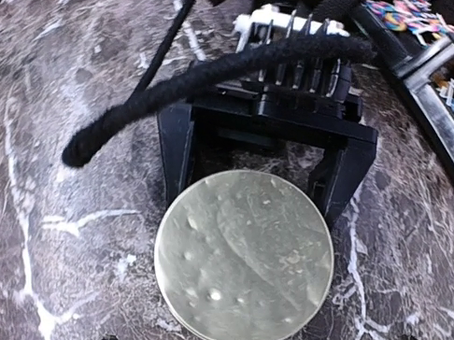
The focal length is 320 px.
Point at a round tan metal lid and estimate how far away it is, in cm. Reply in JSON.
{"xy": [245, 253], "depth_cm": 14.1}
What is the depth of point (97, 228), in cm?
19.4
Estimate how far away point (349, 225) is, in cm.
23.0
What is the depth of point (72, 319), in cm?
17.4
